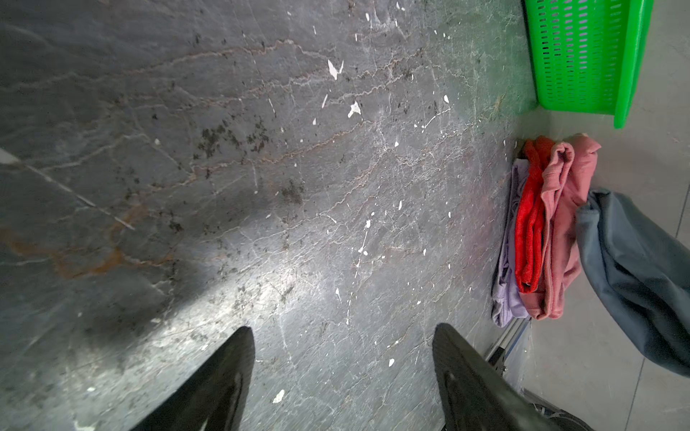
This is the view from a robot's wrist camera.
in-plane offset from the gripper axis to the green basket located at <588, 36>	28.2 centimeters to the right, then 12.6 centimeters up
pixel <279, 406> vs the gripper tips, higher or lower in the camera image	lower
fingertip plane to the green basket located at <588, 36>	26.1 centimeters
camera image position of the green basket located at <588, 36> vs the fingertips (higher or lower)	higher
